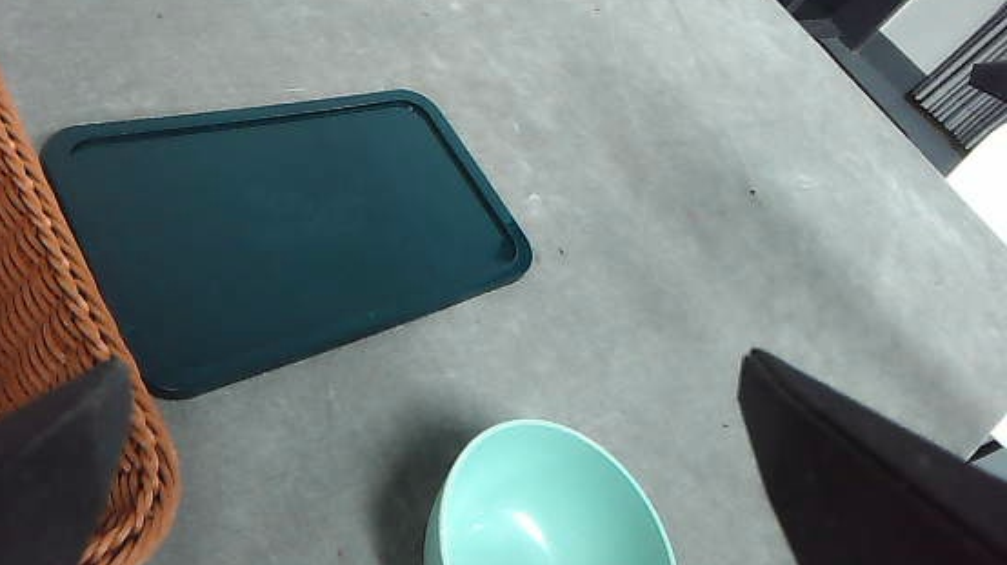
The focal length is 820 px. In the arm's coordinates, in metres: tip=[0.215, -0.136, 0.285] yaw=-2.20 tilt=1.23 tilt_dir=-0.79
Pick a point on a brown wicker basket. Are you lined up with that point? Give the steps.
Brown wicker basket: at (19, 324)
Going straight down, the gripper lands: below the image
Error right in the image: about -0.091 m
Error up in the image: about 0.138 m
Image right, in the arm's axes = (cos(yaw), sin(yaw)) = (cos(-2.20), sin(-2.20)) = (-0.589, -0.808)
Image up, in the arm's axes = (-sin(yaw), cos(yaw)) = (0.808, -0.589)
Move = error right * image right + error up * image up = -0.091 * (-0.589, -0.808) + 0.138 * (0.808, -0.589) = (0.165, -0.008) m
Goal = tip + move = (0.215, -0.136) + (0.165, -0.008) = (0.380, -0.144) m
Length of the move = sqrt(0.165^2 + (-0.008)^2) = 0.165 m
Lined up (within 0.02 m)? 0.165 >= 0.02, so no
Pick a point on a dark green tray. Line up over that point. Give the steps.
Dark green tray: at (253, 240)
Going straight down, the gripper lands: below the image
Error right in the image: about -0.005 m
Error up in the image: about 0.235 m
Image right, in the arm's axes = (cos(yaw), sin(yaw)) = (cos(-2.20), sin(-2.20)) = (-0.589, -0.808)
Image up, in the arm's axes = (-sin(yaw), cos(yaw)) = (0.808, -0.589)
Move = error right * image right + error up * image up = -0.005 * (-0.589, -0.808) + 0.235 * (0.808, -0.589) = (0.193, -0.134) m
Goal = tip + move = (0.215, -0.136) + (0.193, -0.134) = (0.408, -0.270) m
Length of the move = sqrt(0.193^2 + (-0.134)^2) = 0.235 m
Lined up before moving (within 0.02 m)? 0.235 >= 0.02, so no
